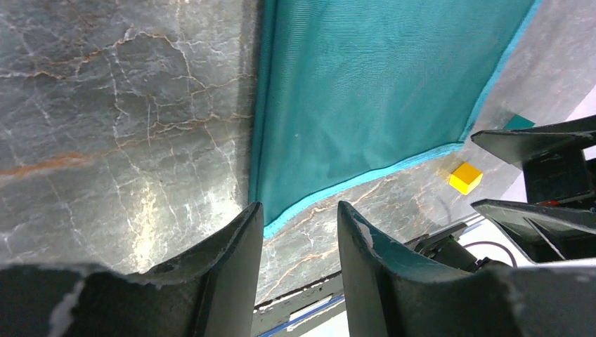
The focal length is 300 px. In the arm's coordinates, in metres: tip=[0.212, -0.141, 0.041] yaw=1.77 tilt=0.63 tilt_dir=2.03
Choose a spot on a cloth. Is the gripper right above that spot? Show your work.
Cloth: at (379, 68)
Where the gripper would land: (267, 173)
Error right in the image ≈ 0.079 m
Error up in the image ≈ 0.040 m
Image right, in the arm's axes = (cos(yaw), sin(yaw)) = (cos(1.77), sin(1.77)) = (-0.198, 0.980)
Image up, in the arm's axes = (-sin(yaw), cos(yaw)) = (-0.980, -0.198)
Move = error right · image right + error up · image up = 0.079 · (-0.198, 0.980) + 0.040 · (-0.980, -0.198) = (-0.055, 0.070) m
Goal = tip + move = (0.212, -0.141) + (-0.055, 0.070) = (0.157, -0.071) m
Length of the move = √((-0.055)² + 0.070²) = 0.089 m
Lined up (within 0.02 m)? 0.089 ≥ 0.02, so no
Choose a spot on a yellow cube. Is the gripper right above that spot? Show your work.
Yellow cube: at (464, 180)
Where the gripper would land: (267, 173)
Error right in the image ≈ 0.260 m
Error up in the image ≈ -0.145 m
Image right, in the arm's axes = (cos(yaw), sin(yaw)) = (cos(1.77), sin(1.77)) = (-0.198, 0.980)
Image up, in the arm's axes = (-sin(yaw), cos(yaw)) = (-0.980, -0.198)
Move = error right · image right + error up · image up = 0.260 · (-0.198, 0.980) + (-0.145) · (-0.980, -0.198) = (0.091, 0.284) m
Goal = tip + move = (0.212, -0.141) + (0.091, 0.284) = (0.303, 0.143) m
Length of the move = √(0.091² + 0.284²) = 0.298 m
Lined up (within 0.02 m)? 0.298 ≥ 0.02, so no
